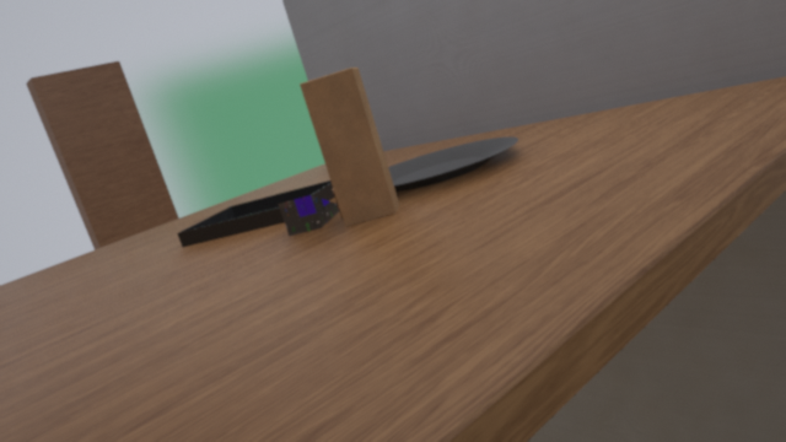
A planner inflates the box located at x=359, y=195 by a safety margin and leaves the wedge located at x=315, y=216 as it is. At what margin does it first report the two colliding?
roughly 4 cm
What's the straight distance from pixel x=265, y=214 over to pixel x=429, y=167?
roughly 25 cm
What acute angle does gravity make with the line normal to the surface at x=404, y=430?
roughly 0 degrees
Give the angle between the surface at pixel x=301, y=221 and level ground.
roughly 90 degrees
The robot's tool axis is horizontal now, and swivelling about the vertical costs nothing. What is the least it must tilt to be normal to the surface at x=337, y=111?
roughly 0 degrees
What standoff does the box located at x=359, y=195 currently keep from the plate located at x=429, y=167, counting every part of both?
roughly 4 cm
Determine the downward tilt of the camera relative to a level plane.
roughly 12 degrees
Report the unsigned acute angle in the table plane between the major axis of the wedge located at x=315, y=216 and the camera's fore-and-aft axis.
roughly 14 degrees
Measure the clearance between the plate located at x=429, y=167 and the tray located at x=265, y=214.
roughly 5 cm
